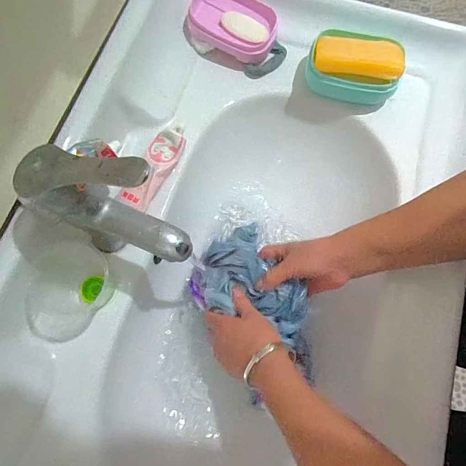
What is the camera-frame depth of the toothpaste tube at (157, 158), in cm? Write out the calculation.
Edge pixels: (182, 126), (130, 205)
Real span parallel to the image plane ~ 11.8 cm
Span in the image = sqrt((182 - 130)**2 + (205 - 126)**2) = 95 px
Focal length ~ 340 px
Depth = focal length * real span / span in the image = 340 * 11.8 / 95 = 42.2 cm
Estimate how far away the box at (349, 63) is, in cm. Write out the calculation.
Edge pixels: (305, 68), (405, 68)
Real span parallel to the image plane ~ 13.2 cm
Span in the image = 405 - 305 = 100 px
Depth = focal length * real span / span in the image = 340 * 13.2 / 100 = 44.9 cm
